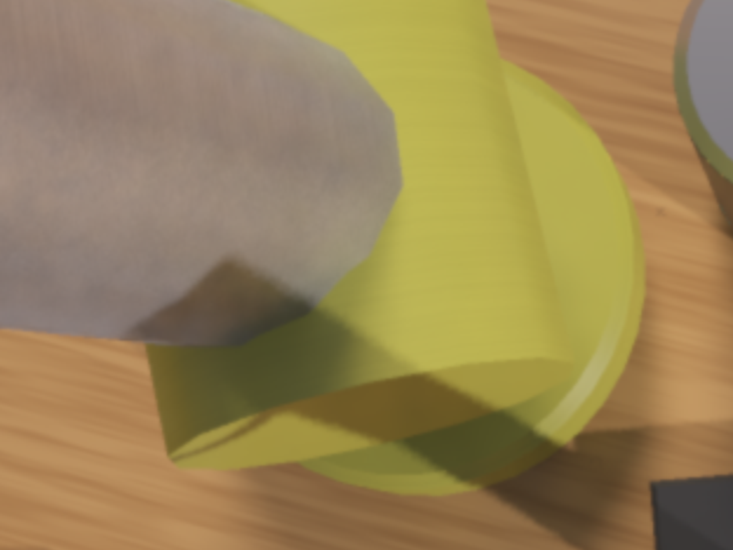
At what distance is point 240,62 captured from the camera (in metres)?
0.40

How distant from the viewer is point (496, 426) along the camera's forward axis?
0.56 m

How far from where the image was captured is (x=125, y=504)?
61.7cm

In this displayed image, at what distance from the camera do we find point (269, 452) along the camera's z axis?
0.50 m

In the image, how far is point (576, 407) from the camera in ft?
1.82
